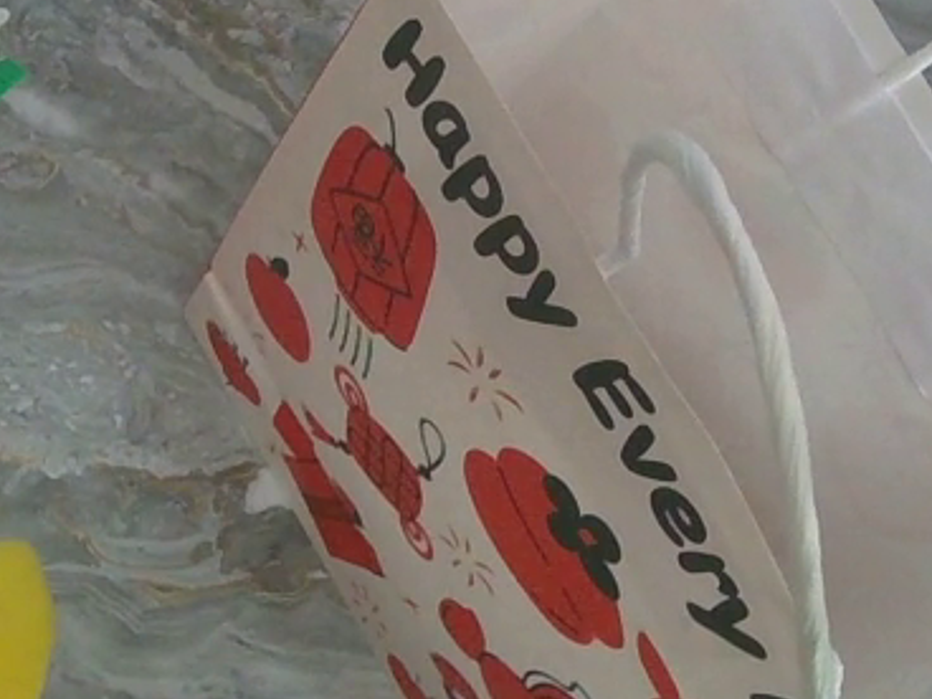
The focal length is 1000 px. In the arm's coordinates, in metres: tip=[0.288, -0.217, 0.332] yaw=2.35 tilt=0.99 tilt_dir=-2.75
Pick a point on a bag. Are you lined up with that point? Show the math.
Bag: pixel (543, 444)
Going straight down, the gripper lands at: (100, 662)
Offset right in the image ≈ 0.058 m
Offset up in the image ≈ 0.041 m
Image right, in the arm's axes = (cos(yaw), sin(yaw)) = (cos(2.35), sin(2.35)) = (-0.703, 0.711)
Image up, in the arm's axes = (-sin(yaw), cos(yaw)) = (-0.711, -0.703)
Move = offset right * image right + offset up * image up = 0.058 * (-0.703, 0.711) + 0.041 * (-0.711, -0.703) = (-0.070, 0.012) m
Goal = tip + move = (0.288, -0.217) + (-0.070, 0.012) = (0.218, -0.205) m
Length of the move = sqrt((-0.070)^2 + 0.012^2) = 0.071 m
Lined up (within 0.02 m)? 0.071 >= 0.02, so no
